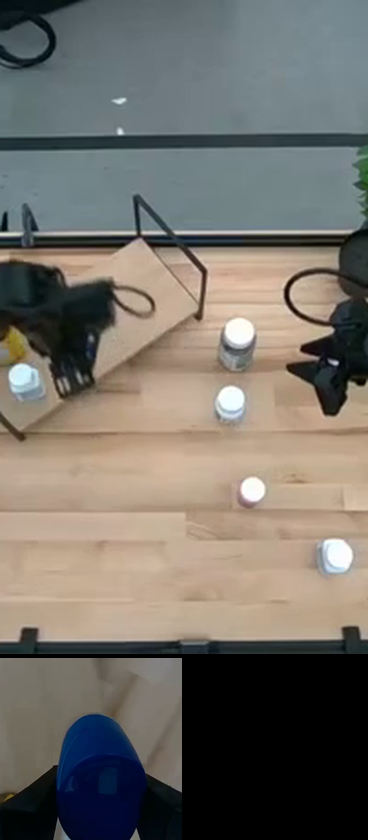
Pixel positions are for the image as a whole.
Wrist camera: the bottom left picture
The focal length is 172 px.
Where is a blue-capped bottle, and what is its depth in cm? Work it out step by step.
Pixel: (100, 771)
Edges: (56, 777), (145, 777)
Apparent size = 145 − 56 = 89 px
Real size ≈ 4.1 cm
Depth = focal length × real size ÷ apparent size = 172 × 4.1 ÷ 89 = 7.9 cm
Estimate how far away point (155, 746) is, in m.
0.255
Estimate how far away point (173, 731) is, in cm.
24.9
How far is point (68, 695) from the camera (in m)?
0.203
